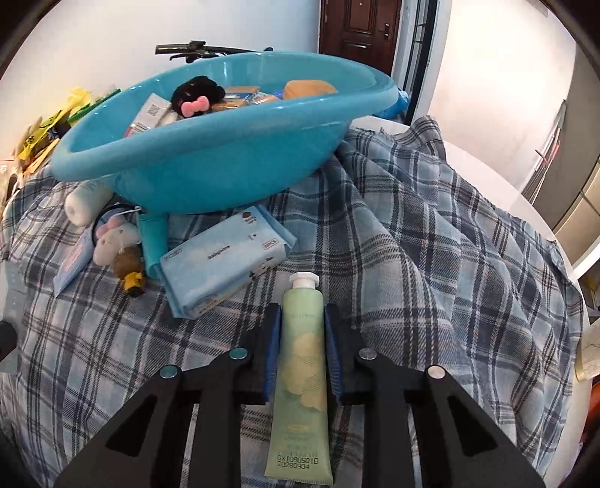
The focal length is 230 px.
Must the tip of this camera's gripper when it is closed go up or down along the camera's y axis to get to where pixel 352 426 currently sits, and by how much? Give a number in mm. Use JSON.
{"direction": "down", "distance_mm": 45}

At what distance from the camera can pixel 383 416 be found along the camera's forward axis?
4.8cm

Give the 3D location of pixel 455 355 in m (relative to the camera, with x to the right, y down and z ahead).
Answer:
(0.072, 0.048, 0.080)

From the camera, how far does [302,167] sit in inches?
6.35

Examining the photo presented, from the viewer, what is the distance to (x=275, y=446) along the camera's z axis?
72 millimetres

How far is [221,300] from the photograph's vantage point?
131mm

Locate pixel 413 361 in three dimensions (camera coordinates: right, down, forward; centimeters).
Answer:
(5.0, 4.8, 8.2)

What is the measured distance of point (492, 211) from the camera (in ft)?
0.55

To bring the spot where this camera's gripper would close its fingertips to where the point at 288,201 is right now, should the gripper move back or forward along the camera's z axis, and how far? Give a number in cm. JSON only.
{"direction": "forward", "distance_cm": 5.2}

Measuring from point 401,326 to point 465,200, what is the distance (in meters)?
0.17

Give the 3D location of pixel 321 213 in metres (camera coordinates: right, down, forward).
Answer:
(0.017, -0.029, 0.174)

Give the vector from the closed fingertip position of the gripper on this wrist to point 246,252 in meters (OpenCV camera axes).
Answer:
(-0.031, -0.036, 0.002)

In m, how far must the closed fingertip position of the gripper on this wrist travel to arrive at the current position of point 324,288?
0.02

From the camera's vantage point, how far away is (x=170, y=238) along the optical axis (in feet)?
0.53

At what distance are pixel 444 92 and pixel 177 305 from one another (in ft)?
4.83

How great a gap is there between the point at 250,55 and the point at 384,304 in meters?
0.38

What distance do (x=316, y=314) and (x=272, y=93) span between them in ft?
1.03

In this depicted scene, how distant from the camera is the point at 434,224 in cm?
13.6

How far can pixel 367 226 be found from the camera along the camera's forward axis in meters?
0.13

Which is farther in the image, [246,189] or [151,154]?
[246,189]

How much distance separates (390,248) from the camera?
4.60 inches

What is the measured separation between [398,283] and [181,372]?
0.10 metres

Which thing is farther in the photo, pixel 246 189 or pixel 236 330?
pixel 246 189

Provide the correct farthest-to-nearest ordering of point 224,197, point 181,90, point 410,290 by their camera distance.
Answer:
point 181,90
point 224,197
point 410,290

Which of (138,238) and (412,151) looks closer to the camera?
(138,238)

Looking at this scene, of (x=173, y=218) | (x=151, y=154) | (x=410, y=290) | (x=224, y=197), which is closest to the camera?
(x=151, y=154)

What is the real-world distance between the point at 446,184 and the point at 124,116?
391 millimetres
